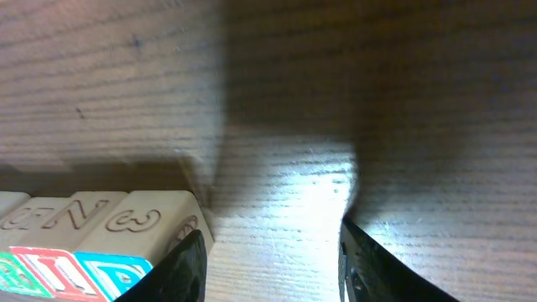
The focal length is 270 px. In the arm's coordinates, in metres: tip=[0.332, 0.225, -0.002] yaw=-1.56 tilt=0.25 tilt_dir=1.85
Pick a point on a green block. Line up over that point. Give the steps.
Green block: at (19, 282)
Where the gripper would land: (271, 229)
Gap right in the picture ≈ -0.094 m
Gap up in the picture ≈ -0.021 m
Picture right, in the arm's axes = (cos(yaw), sin(yaw)) = (cos(-1.56), sin(-1.56)) = (0.011, -1.000)
Picture up, in the arm's axes = (-sin(yaw), cos(yaw)) = (1.000, 0.011)
Move = gap right * picture right + gap up * picture up = -0.094 * (0.011, -1.000) + (-0.021) * (1.000, 0.011) = (-0.022, 0.094) m
Goal = tip + move = (0.332, 0.225) + (-0.022, 0.094) = (0.310, 0.319) m
Length of the move = sqrt((-0.022)^2 + 0.094^2) = 0.097 m
Lined up to begin with (within 0.02 m)? 0.097 >= 0.02, so no
